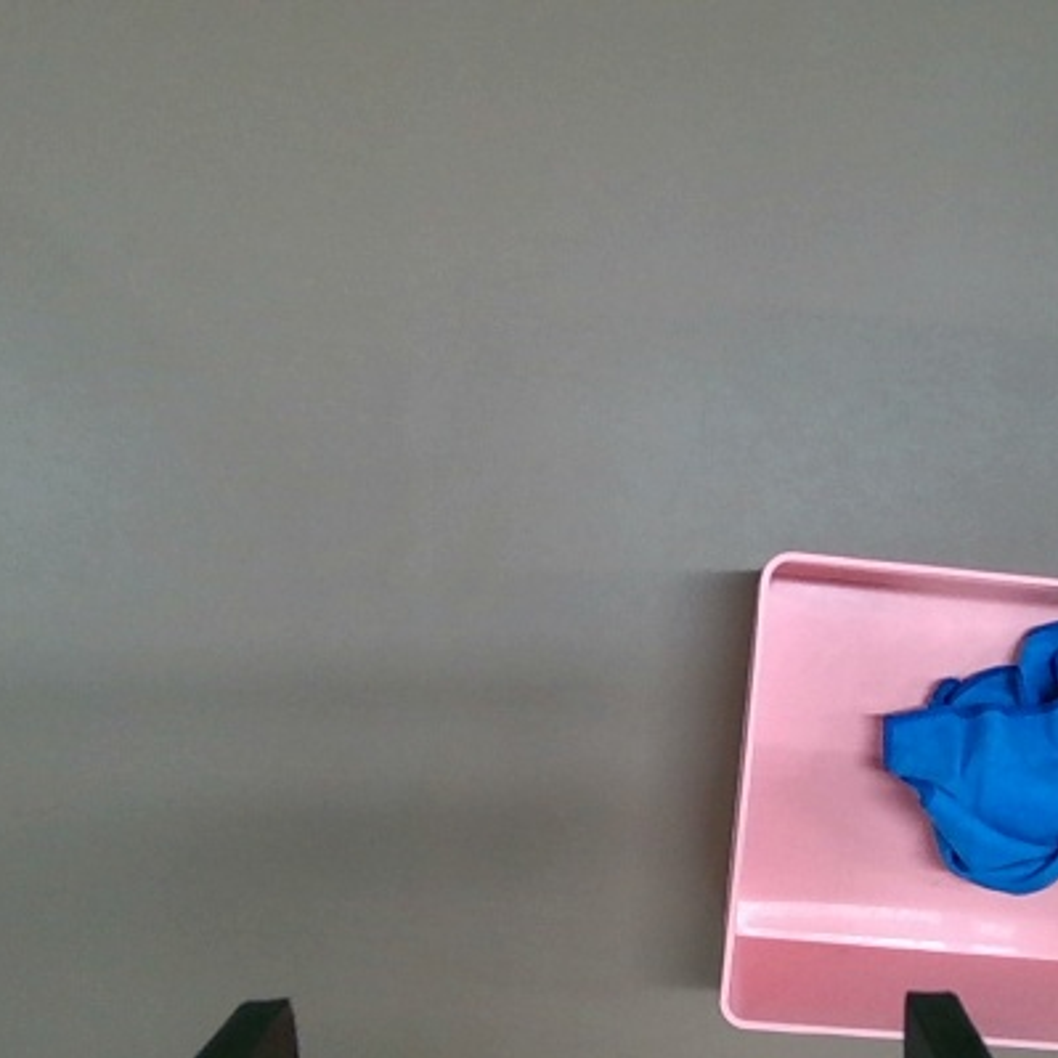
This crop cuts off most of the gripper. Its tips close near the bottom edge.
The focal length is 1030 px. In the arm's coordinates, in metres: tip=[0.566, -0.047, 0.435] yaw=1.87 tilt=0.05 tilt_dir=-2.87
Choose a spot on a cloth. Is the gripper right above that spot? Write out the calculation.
Cloth: at (1008, 757)
Spot straight below the gripper: (643, 689)
Error right in the image ≈ 0.201 m
Error up in the image ≈ -0.036 m
Image right, in the arm's axes = (cos(yaw), sin(yaw)) = (cos(1.87), sin(1.87)) = (-0.295, 0.956)
Image up, in the arm's axes = (-sin(yaw), cos(yaw)) = (-0.956, -0.295)
Move = error right * image right + error up * image up = 0.201 * (-0.295, 0.956) + (-0.036) * (-0.956, -0.295) = (-0.025, 0.203) m
Target = tip + move = (0.566, -0.047) + (-0.025, 0.203) = (0.541, 0.156) m
Distance to move = sqrt((-0.025)^2 + 0.203^2) = 0.205 m
Lined up (within 0.02 m)? 0.205 >= 0.02, so no
